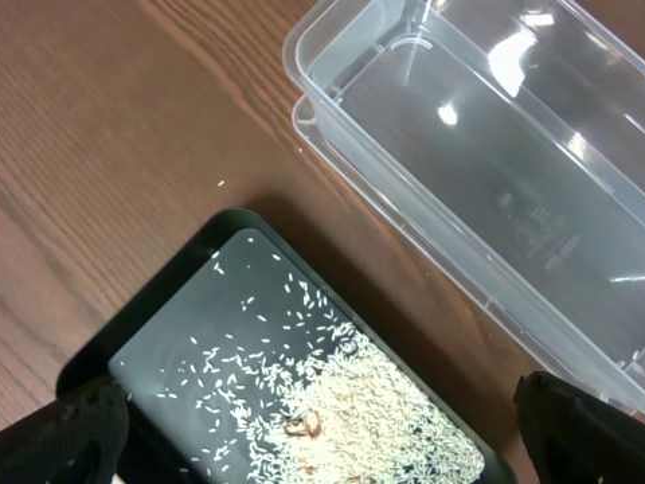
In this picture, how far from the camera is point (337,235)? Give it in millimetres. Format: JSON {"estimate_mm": 333}
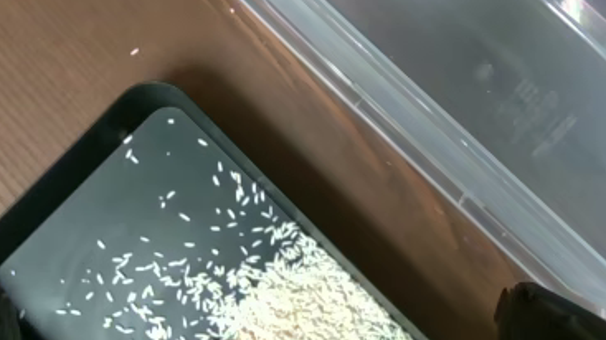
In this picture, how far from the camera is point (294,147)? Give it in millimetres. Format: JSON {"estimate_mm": 332}
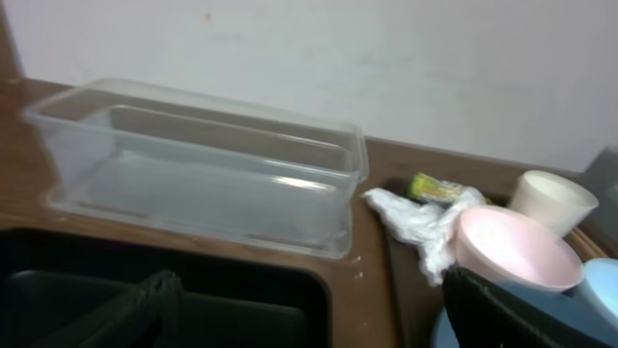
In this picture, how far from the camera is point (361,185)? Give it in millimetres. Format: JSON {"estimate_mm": 475}
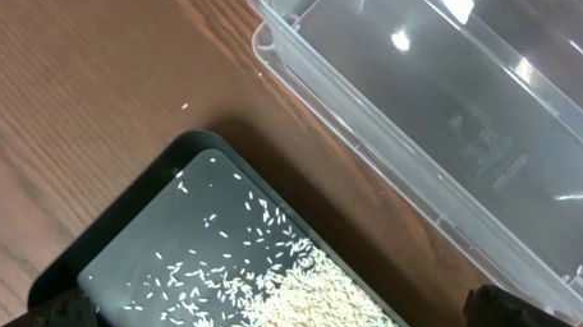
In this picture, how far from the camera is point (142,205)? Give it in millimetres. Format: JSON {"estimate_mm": 322}
